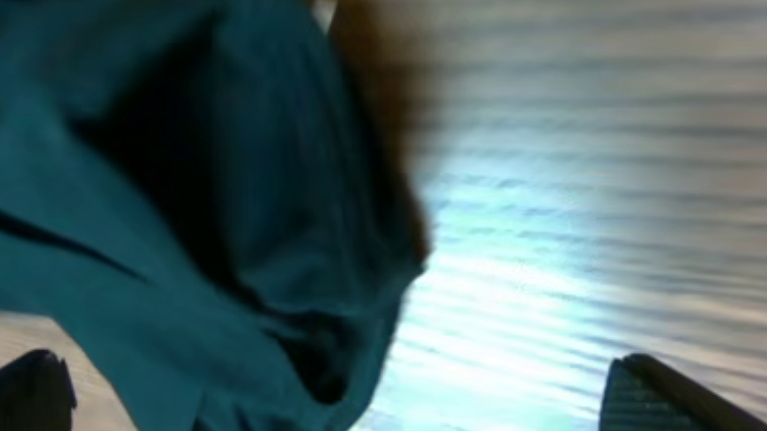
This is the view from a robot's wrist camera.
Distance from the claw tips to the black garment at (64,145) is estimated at 11.6 cm.
